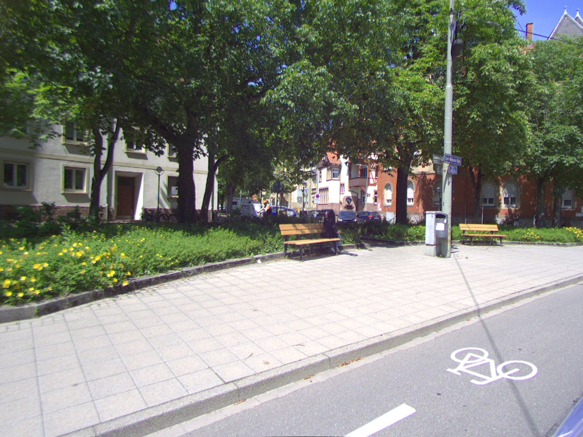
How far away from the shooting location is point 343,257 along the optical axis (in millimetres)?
9325

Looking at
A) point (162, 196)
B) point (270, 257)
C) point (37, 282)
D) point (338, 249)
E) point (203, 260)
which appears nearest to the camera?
point (37, 282)

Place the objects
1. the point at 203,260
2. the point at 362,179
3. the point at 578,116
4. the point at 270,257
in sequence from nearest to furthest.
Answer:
1. the point at 203,260
2. the point at 270,257
3. the point at 578,116
4. the point at 362,179

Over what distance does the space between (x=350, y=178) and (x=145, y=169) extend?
36.2 metres

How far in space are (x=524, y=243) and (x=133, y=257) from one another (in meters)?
15.7

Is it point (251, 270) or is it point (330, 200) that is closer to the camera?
point (251, 270)

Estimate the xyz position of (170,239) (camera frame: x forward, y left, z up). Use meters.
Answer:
(7.82, 2.56, -0.42)

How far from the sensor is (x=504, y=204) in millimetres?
34454

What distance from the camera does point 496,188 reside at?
34.8m

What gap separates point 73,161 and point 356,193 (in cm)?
4213

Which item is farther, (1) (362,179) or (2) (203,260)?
(1) (362,179)

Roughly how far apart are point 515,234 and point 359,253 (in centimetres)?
991

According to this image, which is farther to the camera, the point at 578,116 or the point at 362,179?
the point at 362,179

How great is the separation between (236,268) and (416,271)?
3.90m

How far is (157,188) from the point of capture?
1081 inches

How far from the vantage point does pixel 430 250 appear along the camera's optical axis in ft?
35.6

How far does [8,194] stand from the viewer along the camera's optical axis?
2118cm

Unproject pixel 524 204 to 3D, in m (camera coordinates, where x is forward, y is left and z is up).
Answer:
(34.01, -22.54, 1.25)

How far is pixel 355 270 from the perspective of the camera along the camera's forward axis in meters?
7.74

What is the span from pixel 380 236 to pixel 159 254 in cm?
1063

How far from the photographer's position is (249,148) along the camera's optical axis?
51.3ft

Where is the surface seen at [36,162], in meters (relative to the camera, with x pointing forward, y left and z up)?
(22.20, 15.12, 3.20)

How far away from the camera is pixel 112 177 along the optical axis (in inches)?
999
